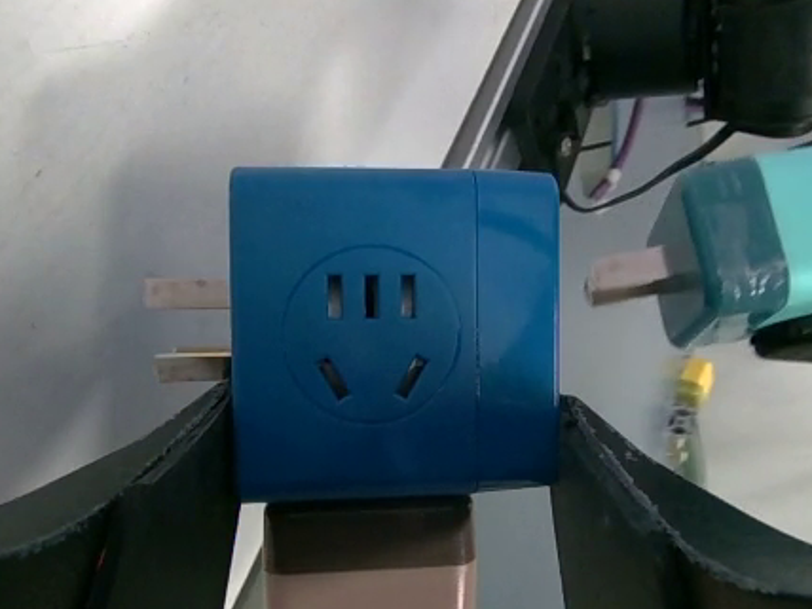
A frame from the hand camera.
Suppose the frame were flipped horizontally; would the teal plug then be leftward of the blue cube socket adapter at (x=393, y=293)? Return JSON. -> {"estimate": "yes"}
If the camera were centred on the teal plug and should pan to centre the blue cube socket adapter, which pan direction would be an error, left or right? Return JSON. -> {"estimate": "right"}
